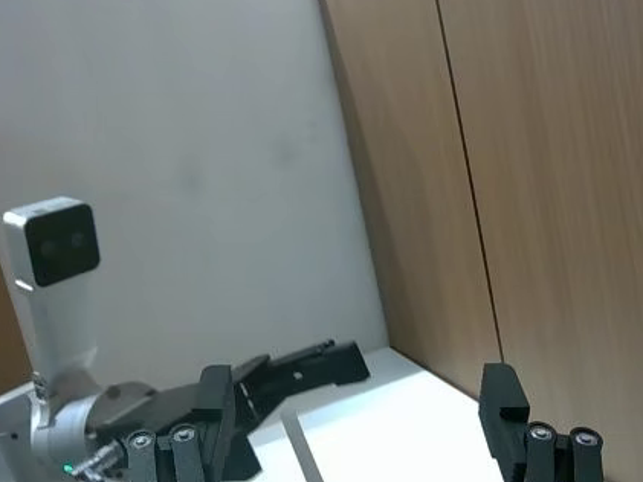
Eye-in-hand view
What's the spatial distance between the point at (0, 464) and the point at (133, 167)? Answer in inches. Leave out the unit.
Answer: 20.4
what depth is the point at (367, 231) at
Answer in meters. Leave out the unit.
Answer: 0.968
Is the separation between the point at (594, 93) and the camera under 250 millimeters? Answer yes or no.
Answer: No.
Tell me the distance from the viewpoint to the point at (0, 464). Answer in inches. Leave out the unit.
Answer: 16.0
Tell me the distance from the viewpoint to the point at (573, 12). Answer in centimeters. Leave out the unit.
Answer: 42.7
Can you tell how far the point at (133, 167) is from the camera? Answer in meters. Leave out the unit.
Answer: 0.854
